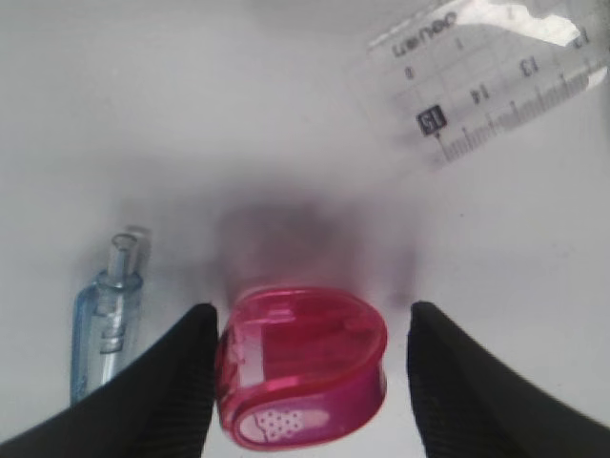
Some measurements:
In this image, the depth of the pink pencil sharpener at (303, 363) is roughly 9.9cm.
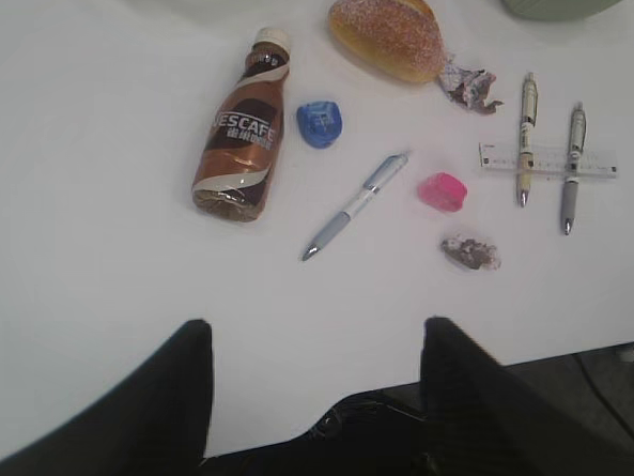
In this image, the depth of the bottle at (241, 141) is roughly 39.0cm.
